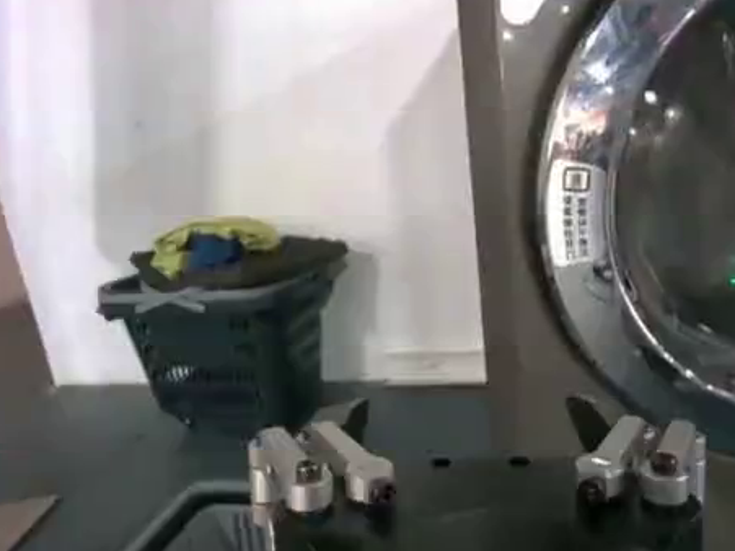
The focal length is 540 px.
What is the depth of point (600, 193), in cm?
51.2
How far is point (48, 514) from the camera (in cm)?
100.4
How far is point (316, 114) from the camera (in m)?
1.255
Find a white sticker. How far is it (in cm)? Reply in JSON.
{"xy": [576, 188], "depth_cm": 51.4}
